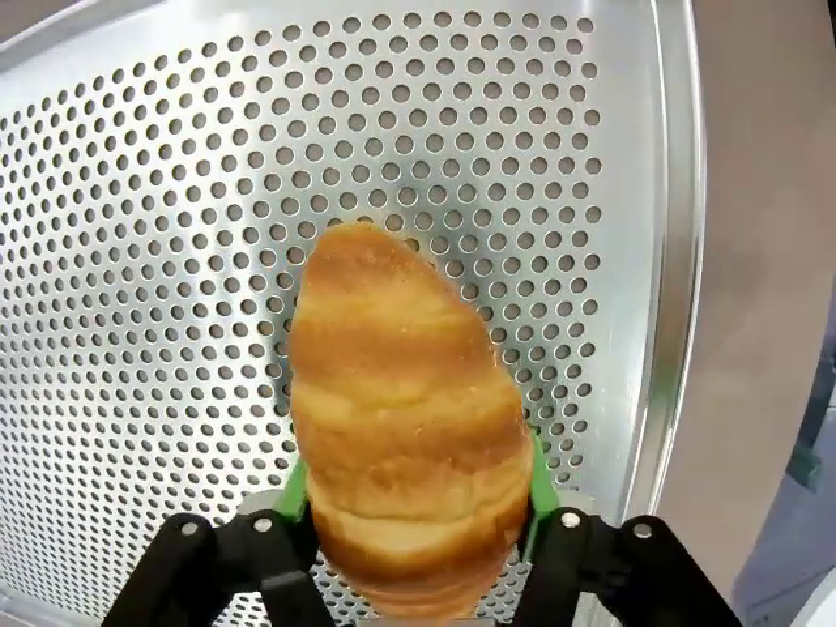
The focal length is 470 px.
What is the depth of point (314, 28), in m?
0.108
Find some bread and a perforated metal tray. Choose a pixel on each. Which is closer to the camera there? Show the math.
Bread: pixel (413, 438), depth ~ 9.5 cm
Perforated metal tray: pixel (187, 140), depth ~ 11.7 cm
Depths: 9.5 < 11.7
Closer: bread
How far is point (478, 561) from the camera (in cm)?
10.2
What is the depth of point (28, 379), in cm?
14.1
